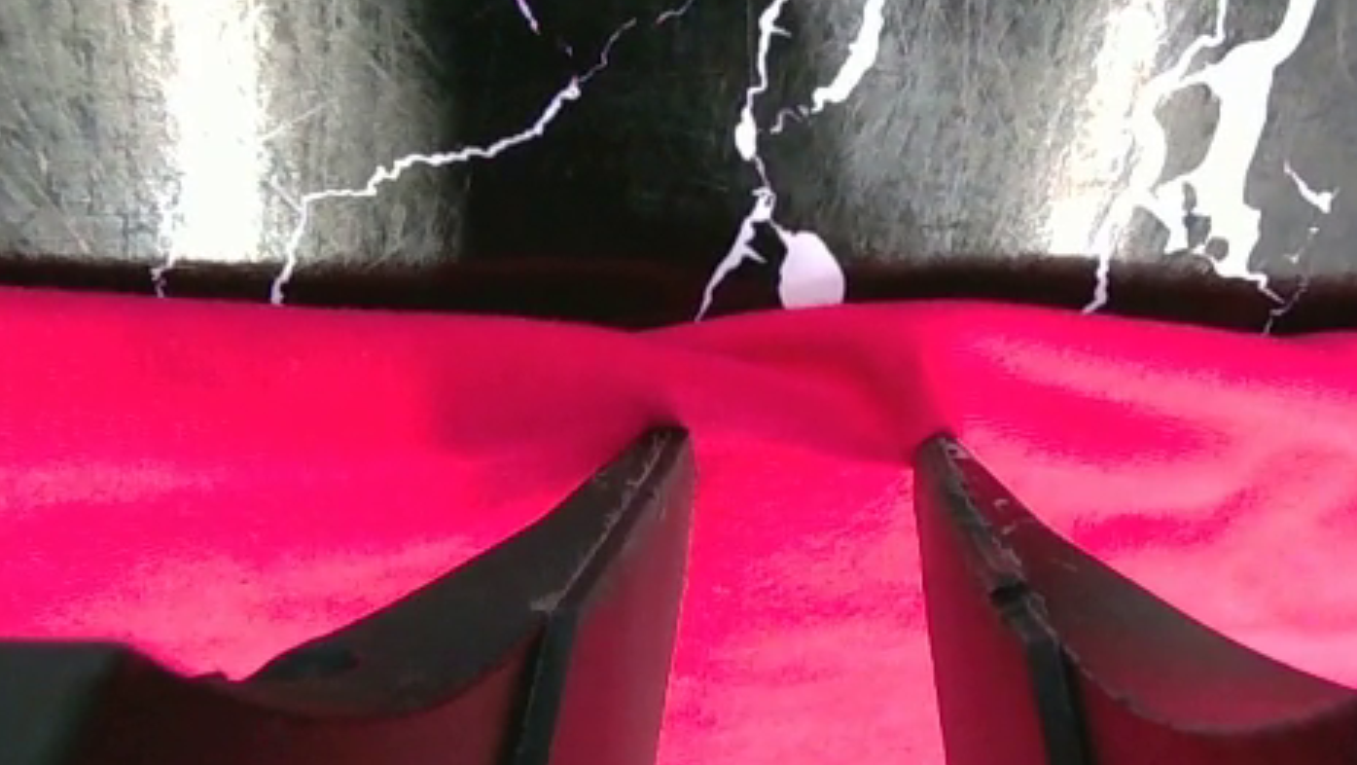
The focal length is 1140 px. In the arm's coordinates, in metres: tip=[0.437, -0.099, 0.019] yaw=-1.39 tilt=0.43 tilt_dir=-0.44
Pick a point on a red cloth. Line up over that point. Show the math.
Red cloth: pixel (199, 486)
Spot straight below the gripper: (795, 455)
Offset right in the picture ≈ -0.071 m
Offset up in the picture ≈ 0.007 m, ignoring height (the point only appears below the landing spot because of the viewpoint)
Picture right, in the arm's axes = (cos(yaw), sin(yaw)) = (cos(-1.39), sin(-1.39)) = (0.180, -0.984)
Picture up, in the arm's axes = (-sin(yaw), cos(yaw)) = (0.984, 0.180)
Move = offset right · picture right + offset up · picture up = -0.071 · (0.180, -0.984) + 0.007 · (0.984, 0.180) = (-0.006, 0.071) m
Target = tip + move = (0.437, -0.099) + (-0.006, 0.071) = (0.431, -0.028) m
Length of the move = √((-0.006)² + 0.071²) = 0.071 m
Lined up to begin with (within 0.02 m)? 0.071 ≥ 0.02, so no
